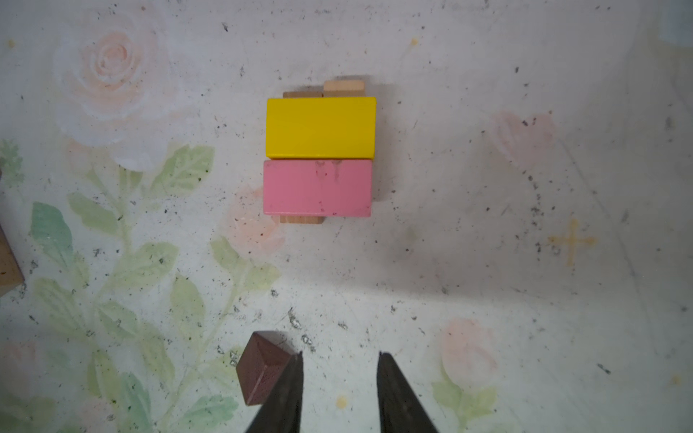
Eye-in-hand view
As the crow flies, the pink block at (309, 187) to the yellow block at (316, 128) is 3 cm.
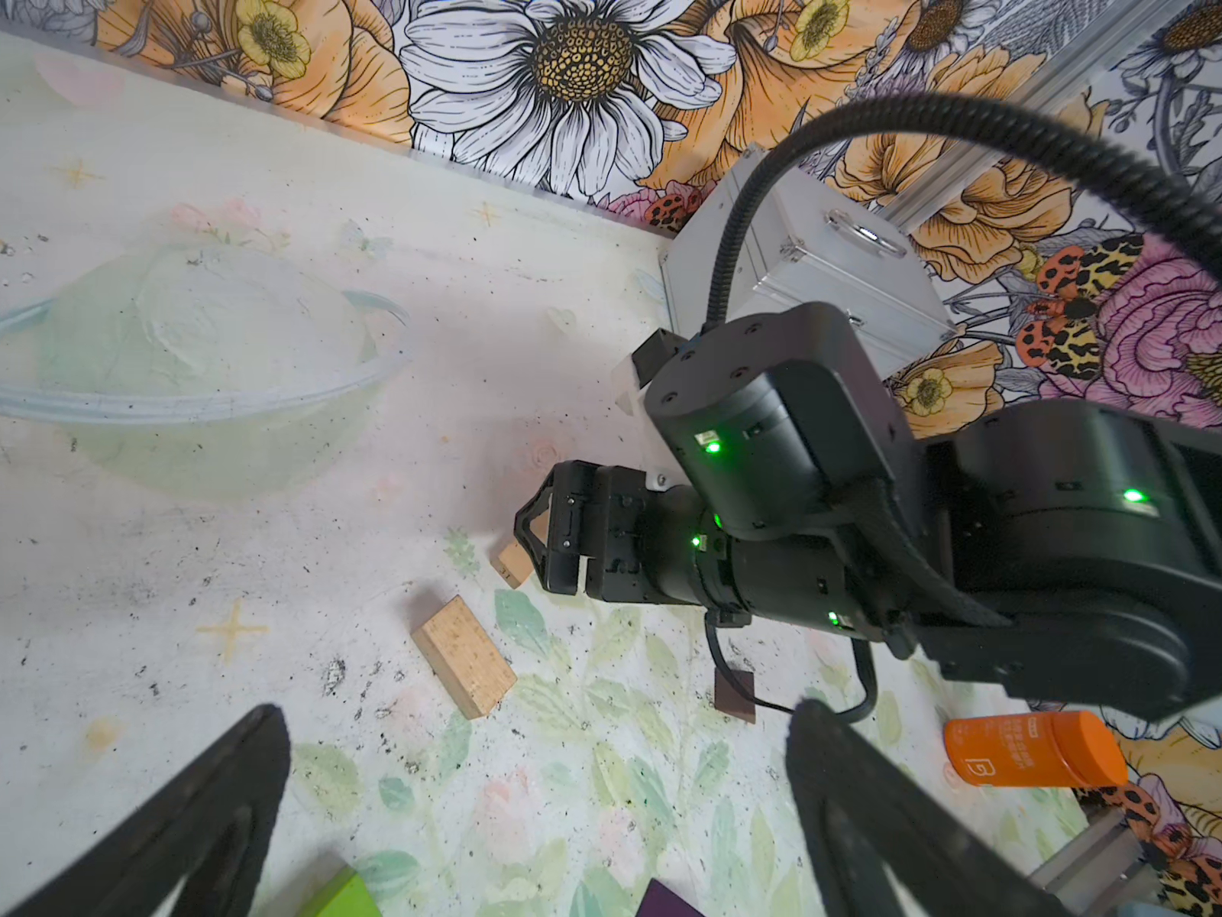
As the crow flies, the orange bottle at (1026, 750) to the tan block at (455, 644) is 50 cm.
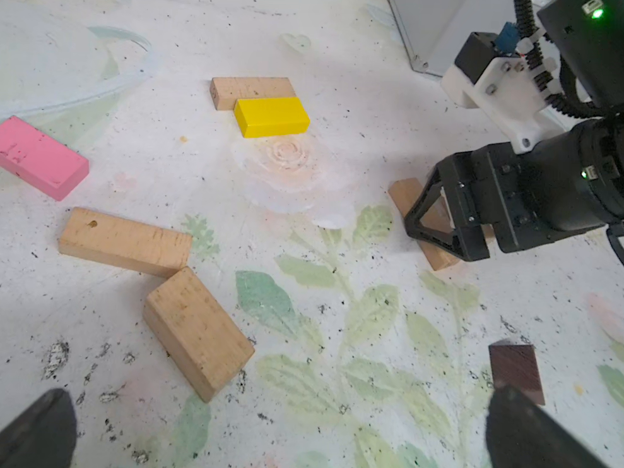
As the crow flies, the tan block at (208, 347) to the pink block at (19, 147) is 17 cm.
